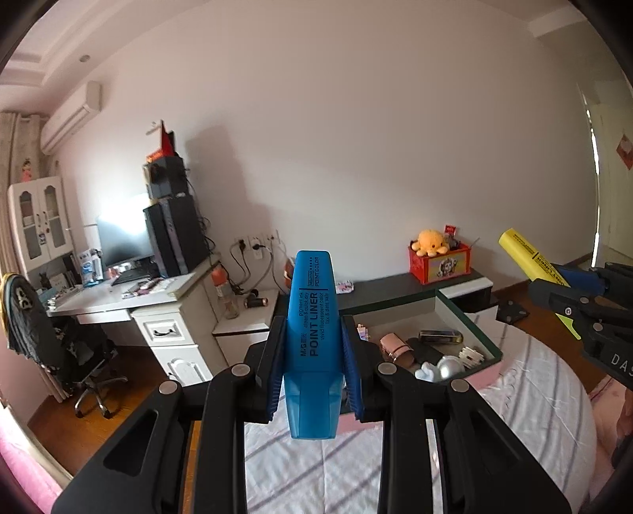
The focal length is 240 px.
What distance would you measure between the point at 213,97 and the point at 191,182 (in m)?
0.521

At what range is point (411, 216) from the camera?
1.291 m

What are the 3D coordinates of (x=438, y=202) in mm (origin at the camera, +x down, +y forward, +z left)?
(-342, 1265, -757)

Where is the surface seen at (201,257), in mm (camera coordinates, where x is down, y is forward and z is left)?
(-16, 1191, 570)

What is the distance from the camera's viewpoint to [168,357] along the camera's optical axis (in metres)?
0.942

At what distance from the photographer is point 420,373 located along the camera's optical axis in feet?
0.896

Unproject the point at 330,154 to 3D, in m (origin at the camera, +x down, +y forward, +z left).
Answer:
(-0.557, 1.200, -0.105)

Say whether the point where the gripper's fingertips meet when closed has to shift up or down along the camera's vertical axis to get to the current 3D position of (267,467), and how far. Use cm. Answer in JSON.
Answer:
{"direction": "down", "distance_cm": 22.1}

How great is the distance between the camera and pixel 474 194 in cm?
124.4

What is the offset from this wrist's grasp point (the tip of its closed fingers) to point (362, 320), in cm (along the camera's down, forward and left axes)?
(8.5, 33.4, -10.3)

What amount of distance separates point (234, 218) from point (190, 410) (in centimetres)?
131.9

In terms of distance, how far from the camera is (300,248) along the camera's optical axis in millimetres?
1344

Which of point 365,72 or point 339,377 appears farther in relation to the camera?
point 365,72

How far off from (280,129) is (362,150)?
1.476 feet

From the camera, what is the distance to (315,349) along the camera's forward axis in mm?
98

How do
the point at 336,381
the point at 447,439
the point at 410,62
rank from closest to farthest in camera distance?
the point at 447,439, the point at 336,381, the point at 410,62

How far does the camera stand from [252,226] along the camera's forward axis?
4.287 feet

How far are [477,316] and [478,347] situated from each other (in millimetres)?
134

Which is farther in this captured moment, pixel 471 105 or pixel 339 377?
pixel 471 105

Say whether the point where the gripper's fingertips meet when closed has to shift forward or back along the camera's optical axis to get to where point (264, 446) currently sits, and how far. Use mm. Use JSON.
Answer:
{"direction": "forward", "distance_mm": 120}

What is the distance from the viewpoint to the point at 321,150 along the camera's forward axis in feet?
3.917

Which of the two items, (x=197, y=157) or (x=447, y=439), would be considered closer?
(x=447, y=439)

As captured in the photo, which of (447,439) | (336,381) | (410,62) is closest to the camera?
(447,439)

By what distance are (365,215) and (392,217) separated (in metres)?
0.157

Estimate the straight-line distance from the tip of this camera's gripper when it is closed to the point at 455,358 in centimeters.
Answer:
25.6

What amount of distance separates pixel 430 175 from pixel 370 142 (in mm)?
398

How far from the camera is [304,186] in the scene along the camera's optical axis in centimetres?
124.7
